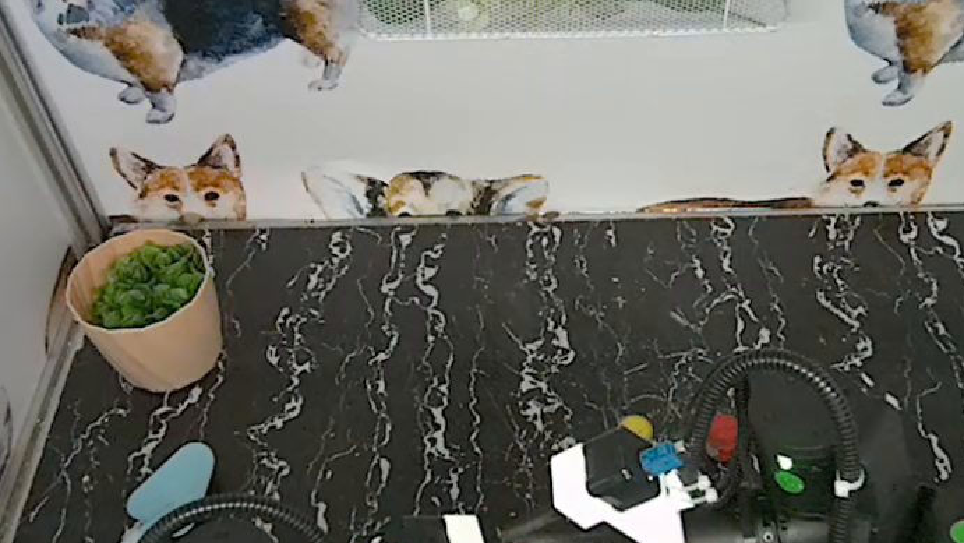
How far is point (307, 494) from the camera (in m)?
1.01
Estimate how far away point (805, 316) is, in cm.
115.5
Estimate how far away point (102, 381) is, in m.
1.09
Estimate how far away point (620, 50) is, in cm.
112.4
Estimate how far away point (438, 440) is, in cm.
104.9
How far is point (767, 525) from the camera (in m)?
0.56
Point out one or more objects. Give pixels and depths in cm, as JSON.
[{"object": "beige pot with green plant", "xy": [141, 298], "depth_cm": 101.7}]
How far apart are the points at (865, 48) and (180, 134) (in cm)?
77.1
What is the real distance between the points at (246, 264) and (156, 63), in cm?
24.1
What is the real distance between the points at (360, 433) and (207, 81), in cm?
42.4
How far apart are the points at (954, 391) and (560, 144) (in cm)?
51.4
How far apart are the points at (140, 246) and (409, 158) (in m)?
0.32
